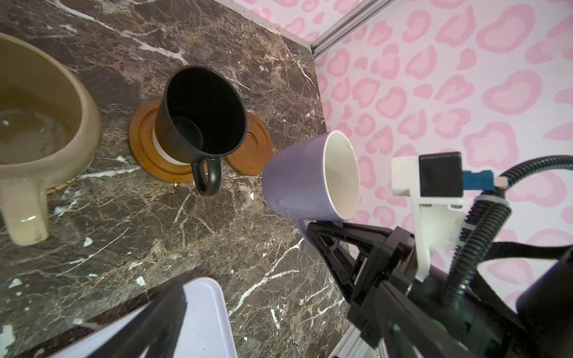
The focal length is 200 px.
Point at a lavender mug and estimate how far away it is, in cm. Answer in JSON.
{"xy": [311, 177], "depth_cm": 18.7}
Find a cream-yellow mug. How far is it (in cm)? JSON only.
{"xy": [50, 123], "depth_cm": 19.5}
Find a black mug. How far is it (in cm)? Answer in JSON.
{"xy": [201, 113], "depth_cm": 27.4}
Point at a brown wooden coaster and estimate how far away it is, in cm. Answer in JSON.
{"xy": [247, 160], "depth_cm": 35.5}
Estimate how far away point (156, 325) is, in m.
0.073
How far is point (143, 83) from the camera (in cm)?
26.8
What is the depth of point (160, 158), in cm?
26.1
